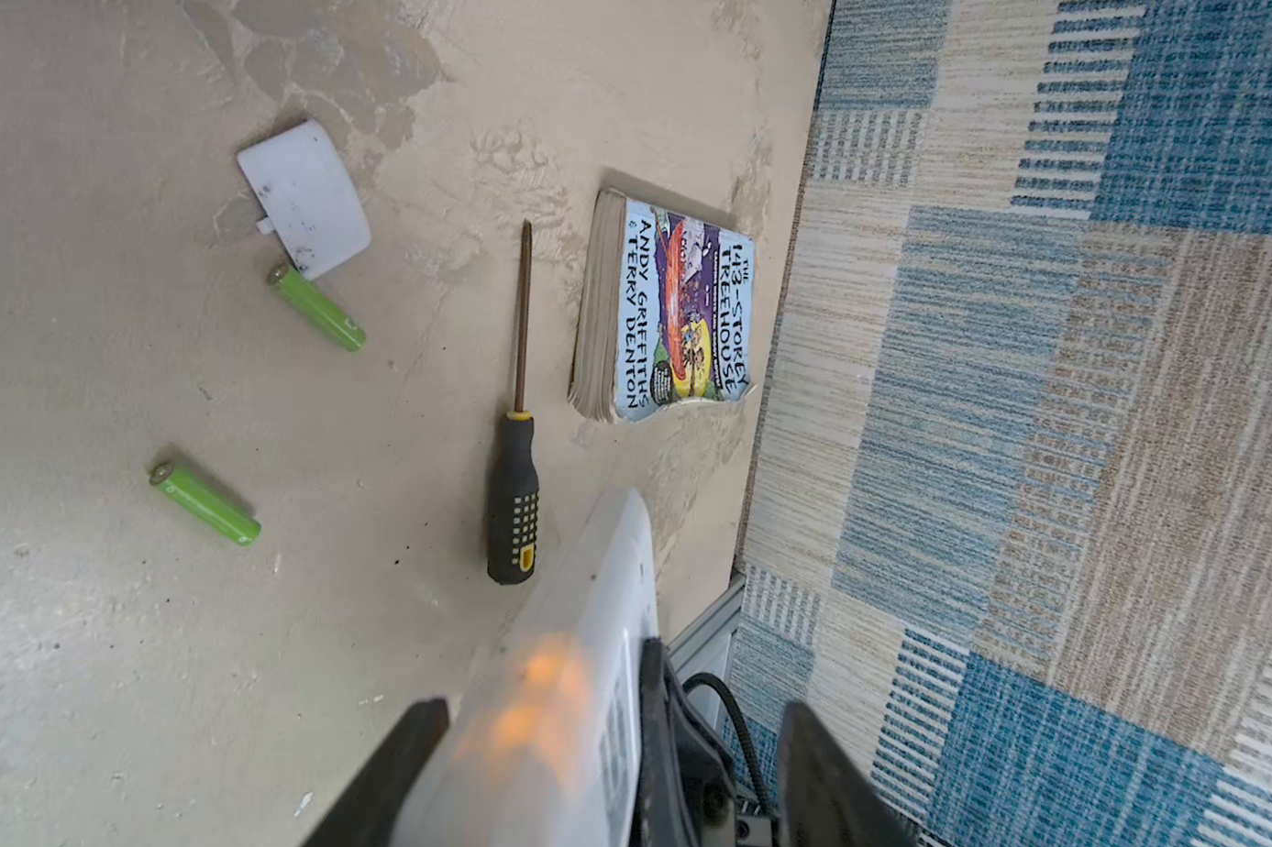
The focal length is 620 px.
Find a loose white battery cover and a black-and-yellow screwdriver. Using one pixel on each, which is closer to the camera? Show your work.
Loose white battery cover: pixel (303, 199), depth ≈ 23.2 cm
Black-and-yellow screwdriver: pixel (514, 511), depth ≈ 34.5 cm
Compare the depths: 23.2 < 34.5
Closer: loose white battery cover
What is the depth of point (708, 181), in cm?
47.8
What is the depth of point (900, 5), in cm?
59.8
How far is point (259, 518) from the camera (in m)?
0.252
